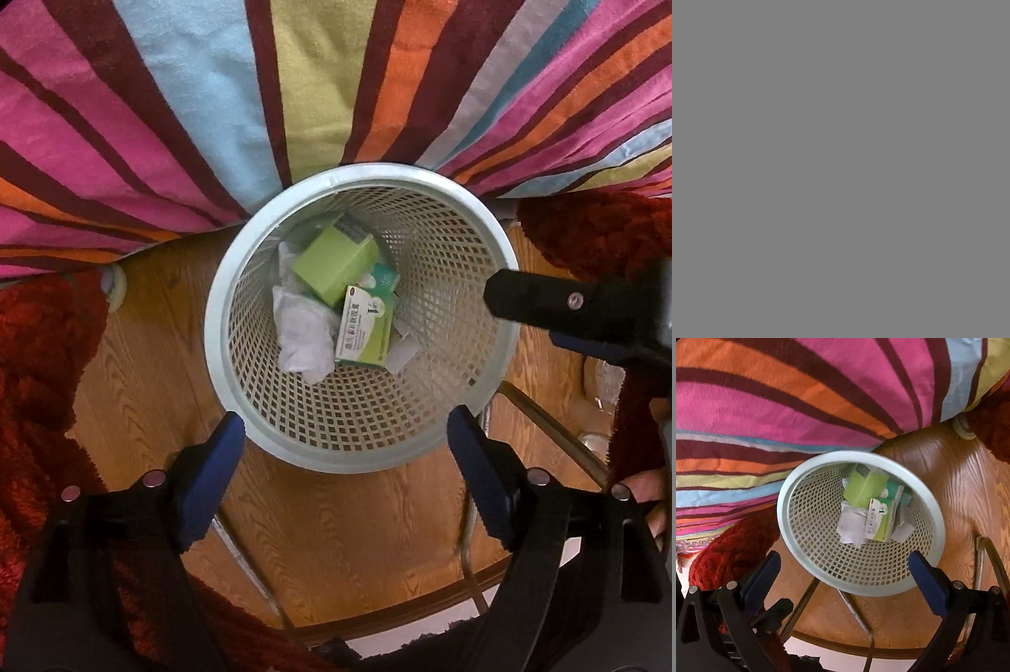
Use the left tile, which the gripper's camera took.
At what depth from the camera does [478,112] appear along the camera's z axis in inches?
4.37

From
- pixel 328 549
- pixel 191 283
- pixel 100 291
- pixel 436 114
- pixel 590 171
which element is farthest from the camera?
pixel 328 549

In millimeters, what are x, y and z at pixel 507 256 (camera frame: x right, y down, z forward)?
(133, -62, 216)

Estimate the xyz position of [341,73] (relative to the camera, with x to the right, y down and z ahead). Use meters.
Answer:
(0.001, -0.093, 0.085)

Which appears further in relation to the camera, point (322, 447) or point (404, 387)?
point (404, 387)

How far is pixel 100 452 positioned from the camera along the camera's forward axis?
429 millimetres

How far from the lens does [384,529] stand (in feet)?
1.846

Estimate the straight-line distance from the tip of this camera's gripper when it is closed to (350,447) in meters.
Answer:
0.158

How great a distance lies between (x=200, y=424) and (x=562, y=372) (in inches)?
28.06

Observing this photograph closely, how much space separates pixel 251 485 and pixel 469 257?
479mm

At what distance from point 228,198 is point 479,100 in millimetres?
143

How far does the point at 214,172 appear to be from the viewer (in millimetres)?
131

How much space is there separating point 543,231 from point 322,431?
351 mm

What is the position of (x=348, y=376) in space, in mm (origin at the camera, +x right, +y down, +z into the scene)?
(14, 46, 367)

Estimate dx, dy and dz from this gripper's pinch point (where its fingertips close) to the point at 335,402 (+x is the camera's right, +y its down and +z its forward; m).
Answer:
(-0.004, 0.033, 0.192)

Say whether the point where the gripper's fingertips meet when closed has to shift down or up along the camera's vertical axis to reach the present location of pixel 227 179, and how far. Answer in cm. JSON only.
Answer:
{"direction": "up", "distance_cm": 11.5}

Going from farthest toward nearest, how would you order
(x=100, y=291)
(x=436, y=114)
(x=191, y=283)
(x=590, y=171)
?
(x=191, y=283) > (x=100, y=291) > (x=590, y=171) > (x=436, y=114)

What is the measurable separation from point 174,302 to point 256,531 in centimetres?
43.7

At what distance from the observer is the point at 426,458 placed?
0.540 meters

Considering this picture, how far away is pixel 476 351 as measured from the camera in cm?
28.7

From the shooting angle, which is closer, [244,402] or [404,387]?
[244,402]

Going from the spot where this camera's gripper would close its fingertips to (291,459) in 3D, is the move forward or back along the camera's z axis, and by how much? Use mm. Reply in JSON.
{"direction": "forward", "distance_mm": 112}

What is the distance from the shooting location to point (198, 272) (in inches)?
16.24

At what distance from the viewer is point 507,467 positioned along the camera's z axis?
78 millimetres

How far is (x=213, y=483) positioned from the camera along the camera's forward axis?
0.291ft

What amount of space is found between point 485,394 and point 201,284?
0.381m

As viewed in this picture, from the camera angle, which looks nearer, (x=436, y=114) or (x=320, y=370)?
(x=436, y=114)
